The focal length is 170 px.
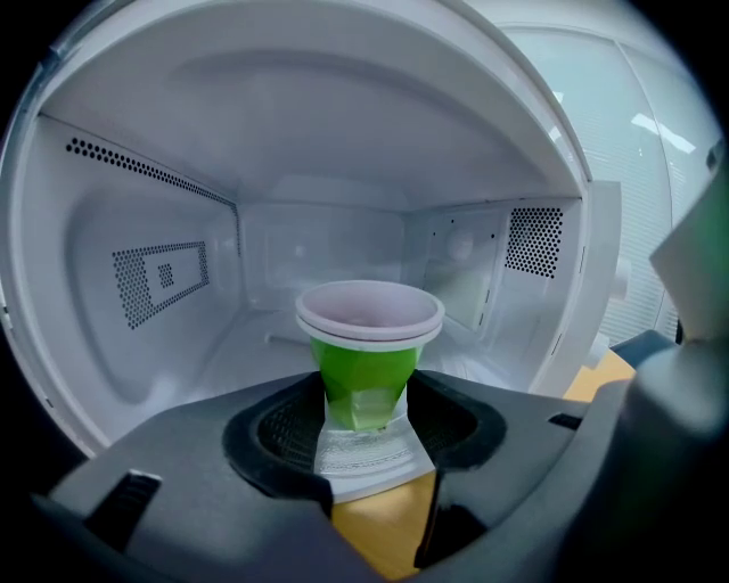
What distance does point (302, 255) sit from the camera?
290 millimetres

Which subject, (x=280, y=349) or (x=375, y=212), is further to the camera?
(x=375, y=212)

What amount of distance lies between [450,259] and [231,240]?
329 millimetres

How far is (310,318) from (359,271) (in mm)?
261

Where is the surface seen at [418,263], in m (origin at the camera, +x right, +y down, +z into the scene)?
(0.090, -0.042, 0.284)

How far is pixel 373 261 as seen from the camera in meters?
0.325

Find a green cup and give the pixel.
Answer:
(367, 366)

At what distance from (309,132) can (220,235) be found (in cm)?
20.0

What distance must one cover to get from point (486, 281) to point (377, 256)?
0.664ft

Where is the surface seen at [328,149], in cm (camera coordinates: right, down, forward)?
(-3.3, -12.2, 12.5)

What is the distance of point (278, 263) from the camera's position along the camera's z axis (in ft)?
0.926

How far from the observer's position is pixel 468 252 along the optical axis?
0.183 m

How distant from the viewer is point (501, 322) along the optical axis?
14.5 cm

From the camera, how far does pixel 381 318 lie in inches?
4.30

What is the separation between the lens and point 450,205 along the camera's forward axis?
20.4 cm

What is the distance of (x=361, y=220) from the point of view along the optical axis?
0.295 metres

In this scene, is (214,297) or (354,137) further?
(214,297)

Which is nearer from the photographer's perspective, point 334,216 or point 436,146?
point 436,146
